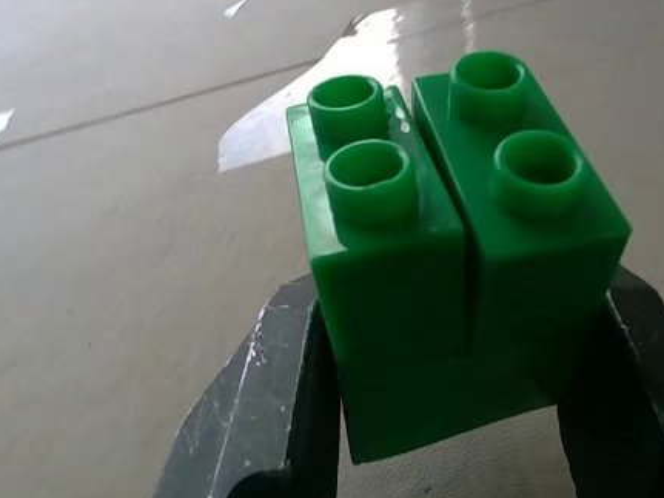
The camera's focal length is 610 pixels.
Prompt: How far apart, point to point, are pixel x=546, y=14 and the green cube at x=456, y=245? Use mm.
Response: The direct distance between pixel x=546, y=14 and the green cube at x=456, y=245 works out to 162 millimetres.

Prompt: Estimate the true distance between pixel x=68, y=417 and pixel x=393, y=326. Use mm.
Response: Between pixel x=68, y=417 and pixel x=393, y=326, the distance is 86 millimetres.

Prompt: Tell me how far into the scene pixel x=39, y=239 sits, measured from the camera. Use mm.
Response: The z-distance from the camera to pixel x=39, y=239 is 171 millimetres.

